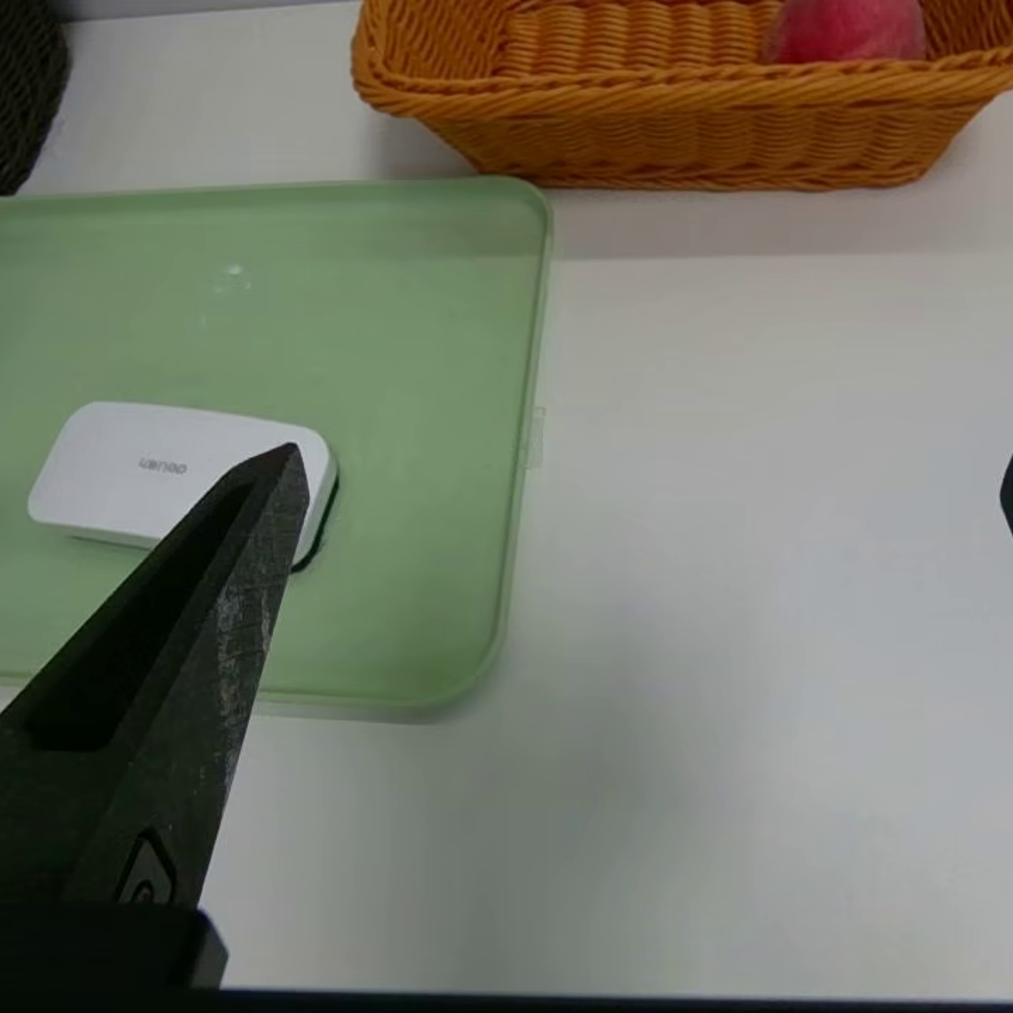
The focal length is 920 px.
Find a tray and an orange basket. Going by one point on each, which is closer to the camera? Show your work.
Tray: at (455, 421), depth ≈ 40.5 cm
Orange basket: at (706, 97), depth ≈ 35.7 cm
Compare the depths: 35.7 < 40.5
Closer to the camera: orange basket
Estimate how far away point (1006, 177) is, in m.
0.428
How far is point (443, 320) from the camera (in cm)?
43.1
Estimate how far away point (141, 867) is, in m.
0.073
